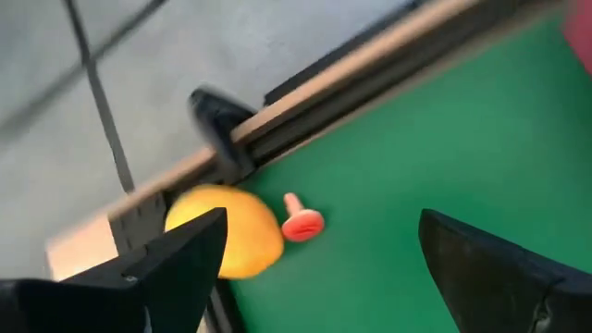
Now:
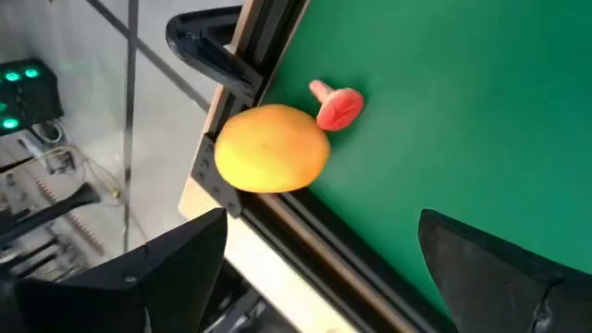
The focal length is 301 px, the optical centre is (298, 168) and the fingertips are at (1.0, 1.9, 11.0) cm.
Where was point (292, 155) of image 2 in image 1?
[251, 243]
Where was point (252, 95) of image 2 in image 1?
[238, 177]
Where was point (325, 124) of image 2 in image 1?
[287, 232]
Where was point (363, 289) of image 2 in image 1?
out of view
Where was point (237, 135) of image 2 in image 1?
[209, 201]
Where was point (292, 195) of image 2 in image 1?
[213, 283]
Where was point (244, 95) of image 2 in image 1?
[229, 173]
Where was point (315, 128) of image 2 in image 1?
[278, 231]
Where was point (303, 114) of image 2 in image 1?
[272, 215]
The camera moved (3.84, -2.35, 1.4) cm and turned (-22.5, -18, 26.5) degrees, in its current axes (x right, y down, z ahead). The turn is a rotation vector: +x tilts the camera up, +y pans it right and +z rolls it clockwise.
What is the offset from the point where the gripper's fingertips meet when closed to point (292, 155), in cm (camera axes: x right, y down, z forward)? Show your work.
In image 1: (251, 243)
Lens distortion: small
Corrected for the turn = (251, 243) rotated by (22.5, 18, -26.5) degrees = (355, 117)
Disparity in x = 355 - 292 = 63 px
Pixels from centre = 355 - 298 = 57 px
Depth = (focal length * move right - pixels from centre * move ahead) / disparity = (301 * 3.84 - 57 * 1.4) / 63 = (1155.84 - 79.8) / 63 = 1076.04 / 63 = 17.1 cm
Right of the camera = (x - centre x) * depth / focal length = (292 - 298) * 17.1 / 301 = -0.3 cm
Down from the camera = (y - centre y) * depth / focal length = (155 - 168) * 17.1 / 301 = -0.7 cm
From the fingertips = (right, down, depth) - fingertips = (-0.3, -0.7, 17.1) - (1.0, 1.9, 11.0) = (-1.3, -2.6, 6.1) cm
Between the fingers? no
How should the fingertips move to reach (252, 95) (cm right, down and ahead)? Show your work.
In image 1: (238, 177)
Lens distortion: small
Corrected for the turn = (238, 177) rotated by (22.5, 18, -26.5) degrees = (313, 63)
Disparity in x = 313 - 252 = 61 px
Pixels from centre = 313 - 298 = 15 px
Depth = (focal length * move right - pixels from centre * move ahead) / disparity = (301 * 3.84 - 15 * 1.4) / 61 = (1155.84 - 21) / 61 = 1134.84 / 61 = 18.6 cm
Right of the camera = (x - centre x) * depth / focal length = (252 - 298) * 18.6 / 301 = -2.8 cm
Down from the camera = (y - centre y) * depth / focal length = (95 - 168) * 18.6 / 301 = -4.5 cm
From the fingertips = (right, down, depth) - fingertips = (-2.8, -4.5, 18.6) - (1.0, 1.9, 11.0) = (-3.8, -6.4, 7.6) cm
Between the fingers? no
